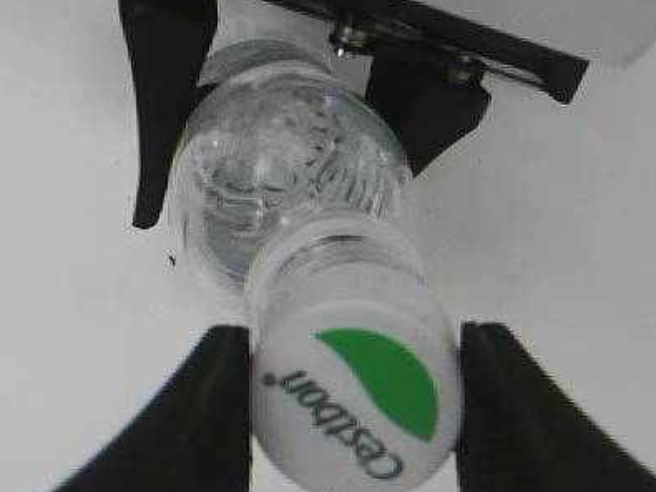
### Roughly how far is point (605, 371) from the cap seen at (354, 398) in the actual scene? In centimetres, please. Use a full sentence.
Going straight from point (605, 371) to the cap seen at (354, 398) covers 26 centimetres.

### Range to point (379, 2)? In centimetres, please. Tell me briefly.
The camera sees point (379, 2) at a depth of 18 centimetres.

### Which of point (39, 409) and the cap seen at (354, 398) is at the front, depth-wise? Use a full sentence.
From the camera's viewpoint, the closer of point (39, 409) and the cap seen at (354, 398) is the cap seen at (354, 398).

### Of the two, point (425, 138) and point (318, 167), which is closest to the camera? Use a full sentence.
Weighing point (425, 138) against point (318, 167) for camera distance, the nearer is point (318, 167).

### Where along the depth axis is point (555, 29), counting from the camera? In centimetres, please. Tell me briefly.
The range from the camera to point (555, 29) is 14 centimetres.

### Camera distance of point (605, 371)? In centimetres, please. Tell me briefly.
Point (605, 371) appears at a camera distance of 34 centimetres.

